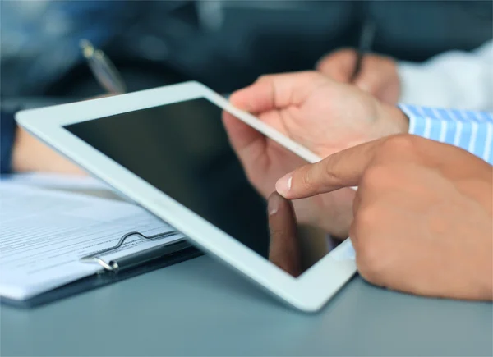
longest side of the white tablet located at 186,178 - 214 millimetres.
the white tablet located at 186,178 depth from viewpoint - 511 millimetres.
